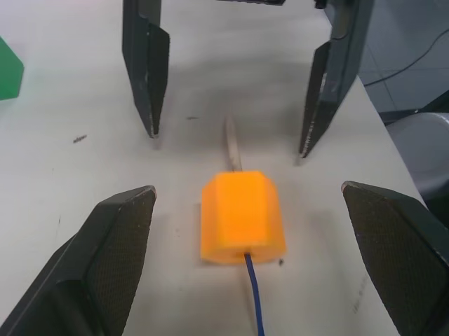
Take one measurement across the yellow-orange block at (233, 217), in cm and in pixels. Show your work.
Actual size ≈ 3.0 cm
Endpoints: (201, 217), (280, 217)
Size in pixels = 280 - 201 = 79 px
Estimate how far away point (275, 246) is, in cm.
9.3
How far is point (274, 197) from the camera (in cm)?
10.8
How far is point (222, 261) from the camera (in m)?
0.105
